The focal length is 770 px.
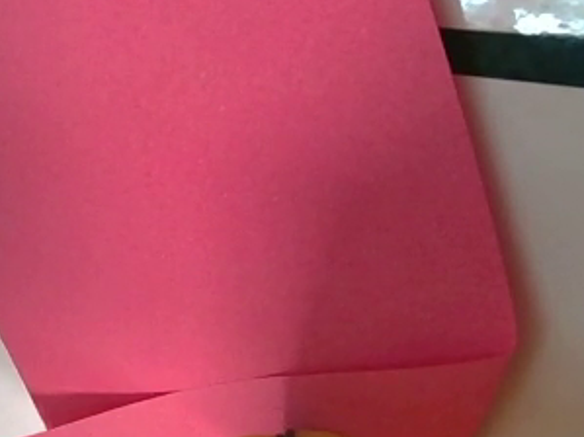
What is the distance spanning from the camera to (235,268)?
0.093 m

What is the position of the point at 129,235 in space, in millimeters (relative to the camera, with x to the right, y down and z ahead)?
(-22, 2, 104)

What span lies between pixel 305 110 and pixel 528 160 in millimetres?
23

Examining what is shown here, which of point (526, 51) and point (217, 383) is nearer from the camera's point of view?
point (526, 51)

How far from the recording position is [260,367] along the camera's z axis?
0.313 feet

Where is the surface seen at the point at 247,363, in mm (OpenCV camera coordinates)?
(-6, 18, 97)

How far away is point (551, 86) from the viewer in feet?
0.209

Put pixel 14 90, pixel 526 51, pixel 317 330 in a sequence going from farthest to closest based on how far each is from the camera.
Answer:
pixel 14 90 > pixel 317 330 > pixel 526 51

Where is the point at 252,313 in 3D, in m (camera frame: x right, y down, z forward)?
(-0.005, 0.011, 0.093)

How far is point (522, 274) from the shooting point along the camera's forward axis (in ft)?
0.230

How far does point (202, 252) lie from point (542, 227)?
43mm

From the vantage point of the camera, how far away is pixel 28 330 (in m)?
0.130

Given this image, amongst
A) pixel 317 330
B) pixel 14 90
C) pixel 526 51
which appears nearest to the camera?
pixel 526 51

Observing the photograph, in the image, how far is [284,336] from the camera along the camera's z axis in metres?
0.091

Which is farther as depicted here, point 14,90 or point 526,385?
point 14,90

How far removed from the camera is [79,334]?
12.0 cm

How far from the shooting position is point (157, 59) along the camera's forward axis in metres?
0.091

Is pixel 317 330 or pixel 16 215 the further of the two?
pixel 16 215

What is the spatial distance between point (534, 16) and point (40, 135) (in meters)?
0.074

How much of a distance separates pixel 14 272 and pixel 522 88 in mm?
92

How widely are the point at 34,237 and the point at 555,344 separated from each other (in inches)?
3.22

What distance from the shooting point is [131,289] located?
0.107 m

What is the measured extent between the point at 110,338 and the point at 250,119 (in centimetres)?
4.8
